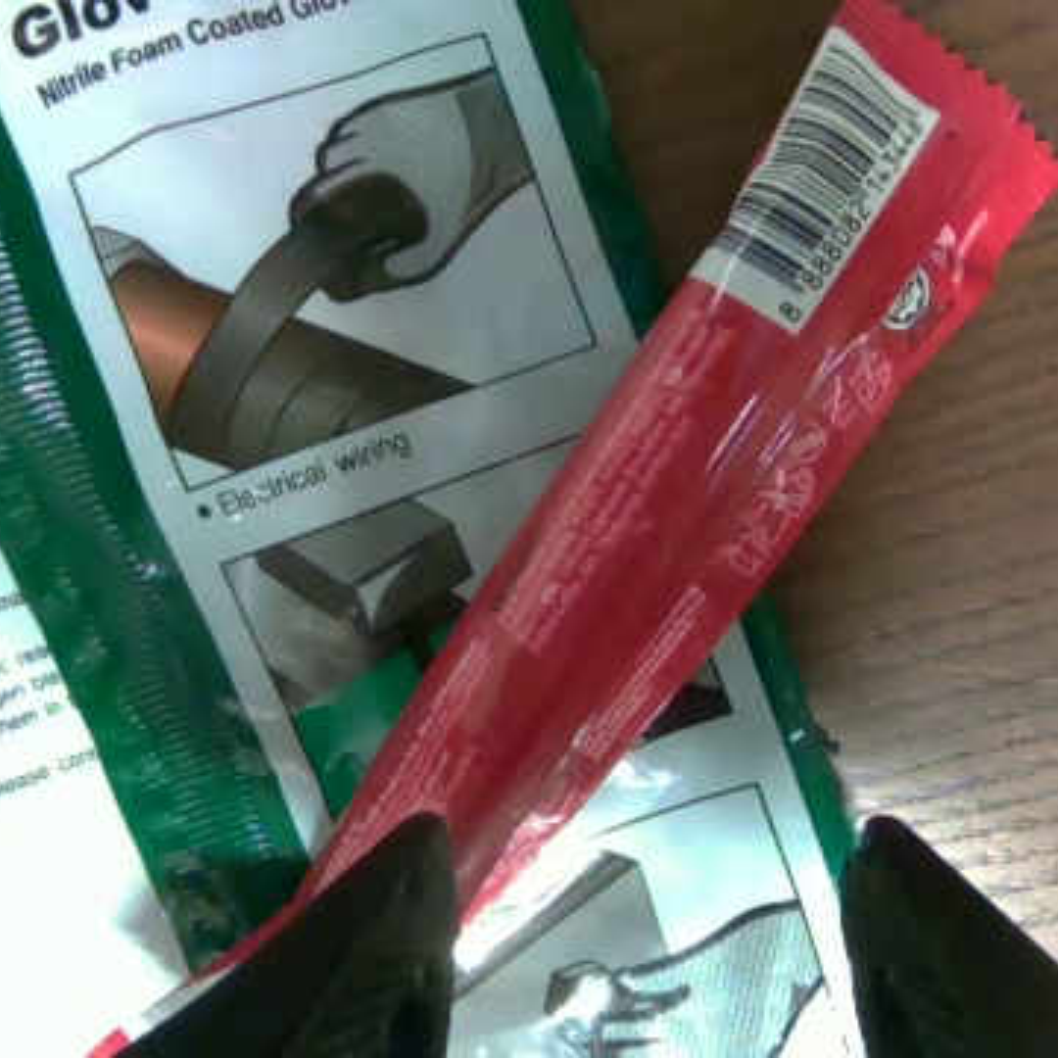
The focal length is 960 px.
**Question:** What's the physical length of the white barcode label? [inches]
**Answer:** 1.1 in

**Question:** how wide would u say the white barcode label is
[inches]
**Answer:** 0.5 in

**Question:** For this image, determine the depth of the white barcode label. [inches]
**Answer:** 3.9 in

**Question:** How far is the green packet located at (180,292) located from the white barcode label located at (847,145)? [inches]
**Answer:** 3.0 in

